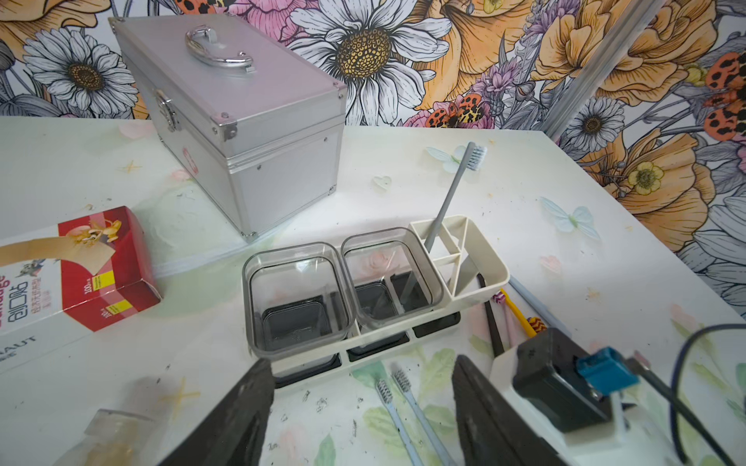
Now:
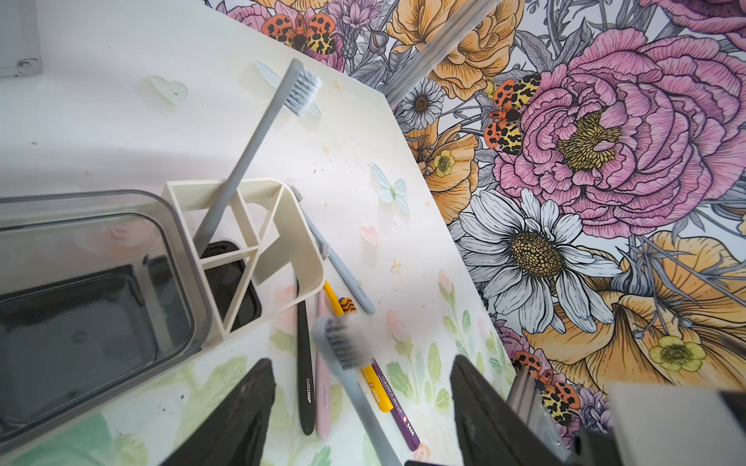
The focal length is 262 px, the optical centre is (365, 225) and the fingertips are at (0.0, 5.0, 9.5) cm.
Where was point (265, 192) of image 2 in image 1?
[455, 224]
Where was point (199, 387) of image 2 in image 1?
[427, 362]
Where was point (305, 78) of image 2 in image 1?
[477, 149]
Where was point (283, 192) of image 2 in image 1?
[468, 222]
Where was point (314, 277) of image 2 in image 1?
[500, 275]
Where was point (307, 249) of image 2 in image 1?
[492, 256]
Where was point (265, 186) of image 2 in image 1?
[455, 220]
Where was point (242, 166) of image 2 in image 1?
[444, 208]
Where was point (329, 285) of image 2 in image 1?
[513, 303]
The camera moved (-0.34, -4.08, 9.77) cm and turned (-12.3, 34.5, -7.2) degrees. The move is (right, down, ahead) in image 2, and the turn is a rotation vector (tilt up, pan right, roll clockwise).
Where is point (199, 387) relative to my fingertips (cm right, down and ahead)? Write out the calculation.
Same point in image 1: (427, 362)
Lens distortion: small
With the camera's turn undone = (427, 362) rotated by (12.3, -34.5, 7.2) degrees = (250, 298)
Shift in y = 298 − 387 = -89 px
Pixels from centre = 298 − 225 = 73 px
Depth = (focal length × move down − pixels from centre × move ahead) ÷ shift = (262 × (-4.08) − 73 × 9.77) ÷ (-89) = (-1068.96 − 713.21) ÷ (-89) = -1782.17 ÷ (-89) = 20.0 cm
Right of the camera ≈ -12.6 cm
Down from the camera ≈ 11.6 cm
Offset = (right, down, depth) − fingertips = (-12.6, 11.6, 20.0) − (0.0, 5.0, 9.5) = (-12.6, 6.6, 10.5) cm
Between the fingers? no
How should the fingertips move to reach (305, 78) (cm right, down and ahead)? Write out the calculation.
Same point in image 1: (477, 149)
Lens distortion: small
With the camera's turn undone = (477, 149) rotated by (12.3, -34.5, 7.2) degrees = (327, 96)
Shift in x = 327 − 305 = 22 px
Pixels from centre = 327 − 365 = -38 px
Depth = (focal length × move right − pixels from centre × move ahead) ÷ shift = (262 × (-0.34) − (-38) × 9.77) ÷ 22 = (-89.08 − (-371.26)) ÷ 22 = 282.18 ÷ 22 = 12.8 cm
Right of the camera ≈ -2.9 cm
Down from the camera ≈ -6.8 cm
Offset = (right, down, depth) − fingertips = (-2.9, -6.8, 12.8) − (0.0, 5.0, 9.5) = (-2.9, -11.8, 3.3) cm
Between the fingers? no
